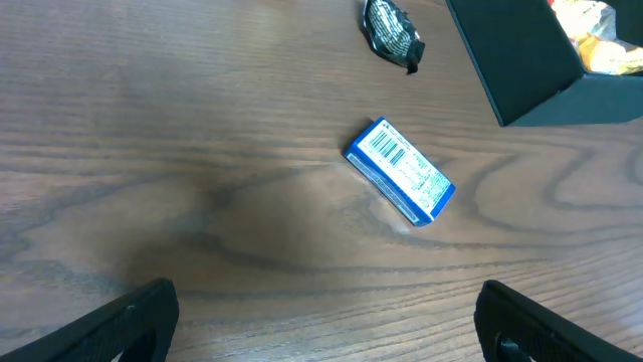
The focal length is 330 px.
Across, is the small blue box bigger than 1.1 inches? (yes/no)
yes
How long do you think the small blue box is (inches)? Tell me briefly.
3.0 inches or so.
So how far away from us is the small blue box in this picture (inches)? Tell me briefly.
It's roughly 8.8 inches from the lens.
